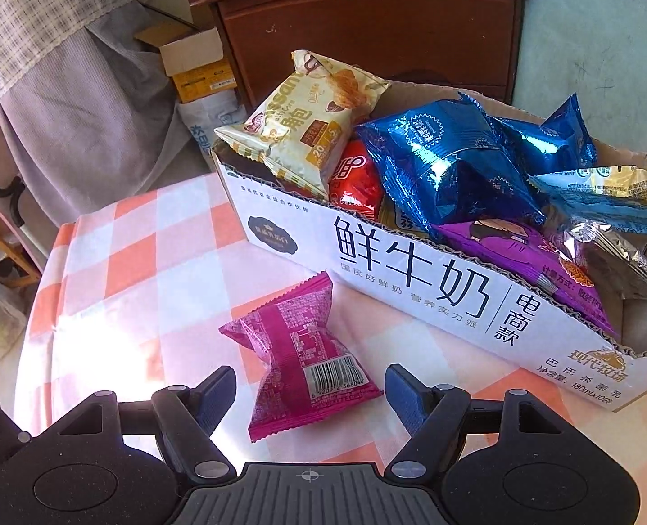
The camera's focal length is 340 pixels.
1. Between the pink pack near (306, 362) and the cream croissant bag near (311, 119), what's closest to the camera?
The pink pack.
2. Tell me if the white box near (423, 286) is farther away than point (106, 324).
Nope.
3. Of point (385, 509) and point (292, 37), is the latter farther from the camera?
Yep.
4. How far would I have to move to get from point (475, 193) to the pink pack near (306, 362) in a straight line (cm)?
11.6 cm.
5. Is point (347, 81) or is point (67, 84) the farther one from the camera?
Point (67, 84).
